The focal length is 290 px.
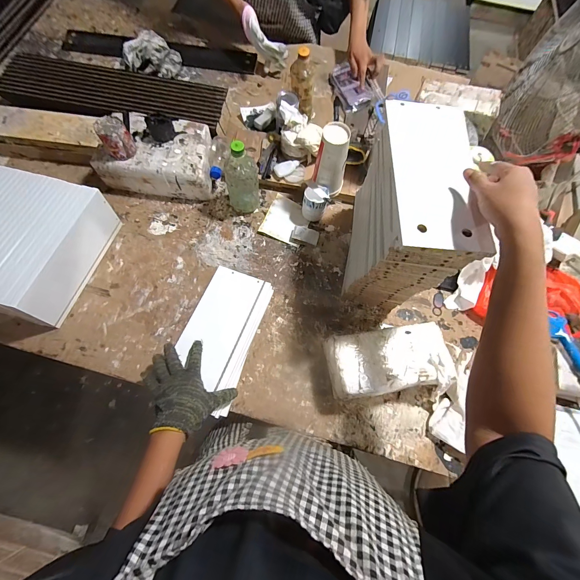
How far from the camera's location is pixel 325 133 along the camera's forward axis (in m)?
0.613

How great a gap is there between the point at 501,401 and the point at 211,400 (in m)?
0.427

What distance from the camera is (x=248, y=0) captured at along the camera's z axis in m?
0.797

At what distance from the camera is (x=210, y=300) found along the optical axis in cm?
62.2

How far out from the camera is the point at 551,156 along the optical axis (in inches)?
23.83

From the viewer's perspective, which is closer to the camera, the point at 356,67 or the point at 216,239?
the point at 216,239

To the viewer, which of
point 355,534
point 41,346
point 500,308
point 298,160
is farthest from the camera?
point 298,160

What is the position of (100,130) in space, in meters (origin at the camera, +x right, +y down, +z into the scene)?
(-0.402, -0.337, 0.611)

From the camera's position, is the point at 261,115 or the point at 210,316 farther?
the point at 261,115

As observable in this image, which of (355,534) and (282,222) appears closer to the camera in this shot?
(355,534)

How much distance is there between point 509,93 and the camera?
29.92 inches

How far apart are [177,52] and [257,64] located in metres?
0.235

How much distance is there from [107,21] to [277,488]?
4.311 feet

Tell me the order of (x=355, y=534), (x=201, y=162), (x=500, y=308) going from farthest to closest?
(x=201, y=162) → (x=500, y=308) → (x=355, y=534)

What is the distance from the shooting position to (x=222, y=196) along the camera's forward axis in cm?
78.9

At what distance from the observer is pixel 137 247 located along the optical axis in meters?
0.700

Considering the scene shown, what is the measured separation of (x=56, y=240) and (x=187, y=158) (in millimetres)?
335

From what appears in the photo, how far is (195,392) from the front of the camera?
50.2 cm

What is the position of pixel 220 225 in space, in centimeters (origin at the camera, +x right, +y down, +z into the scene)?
(-18.2, -17.0, 75.7)

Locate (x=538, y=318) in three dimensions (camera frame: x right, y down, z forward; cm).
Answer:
(27.3, 3.1, 31.7)

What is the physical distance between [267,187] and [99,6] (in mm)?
807

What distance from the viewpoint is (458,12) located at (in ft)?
4.901

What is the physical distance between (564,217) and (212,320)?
0.968 metres
